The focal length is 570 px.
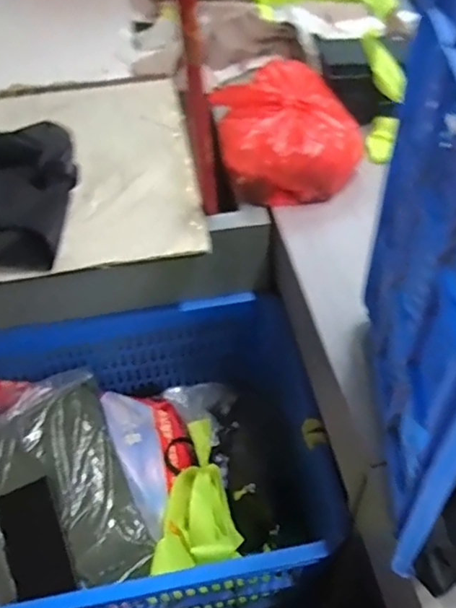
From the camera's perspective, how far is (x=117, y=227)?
778 millimetres

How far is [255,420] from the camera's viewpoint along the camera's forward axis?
0.911 meters

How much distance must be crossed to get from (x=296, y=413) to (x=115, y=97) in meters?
0.623

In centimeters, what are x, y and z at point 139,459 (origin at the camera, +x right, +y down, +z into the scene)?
(-13.8, 24.4, 89.7)

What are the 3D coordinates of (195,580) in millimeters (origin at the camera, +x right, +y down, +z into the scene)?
(-37, 309, 629)

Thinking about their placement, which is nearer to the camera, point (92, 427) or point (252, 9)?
point (92, 427)

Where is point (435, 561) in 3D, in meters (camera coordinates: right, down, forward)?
(0.163, 0.203, 0.435)

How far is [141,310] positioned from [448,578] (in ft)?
1.863

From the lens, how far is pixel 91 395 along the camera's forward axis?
868mm

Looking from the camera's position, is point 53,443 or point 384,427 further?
point 53,443

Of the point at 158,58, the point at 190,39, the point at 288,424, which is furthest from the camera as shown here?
the point at 158,58

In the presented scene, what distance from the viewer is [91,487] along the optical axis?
801 millimetres

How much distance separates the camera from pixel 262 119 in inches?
32.80

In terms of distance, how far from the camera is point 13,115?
3.081 ft

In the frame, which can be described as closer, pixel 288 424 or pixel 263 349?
pixel 288 424

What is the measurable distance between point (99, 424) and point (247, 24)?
73.2cm

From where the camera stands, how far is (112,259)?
753 millimetres

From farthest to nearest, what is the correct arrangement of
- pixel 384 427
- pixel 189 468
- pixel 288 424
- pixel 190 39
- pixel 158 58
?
pixel 158 58, pixel 189 468, pixel 288 424, pixel 190 39, pixel 384 427

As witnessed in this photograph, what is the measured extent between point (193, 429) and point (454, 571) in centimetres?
55.2

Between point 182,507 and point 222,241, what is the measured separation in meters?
0.393

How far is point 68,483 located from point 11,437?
11.1 cm

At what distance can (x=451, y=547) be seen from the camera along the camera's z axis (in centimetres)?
43.0

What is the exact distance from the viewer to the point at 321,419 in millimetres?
727
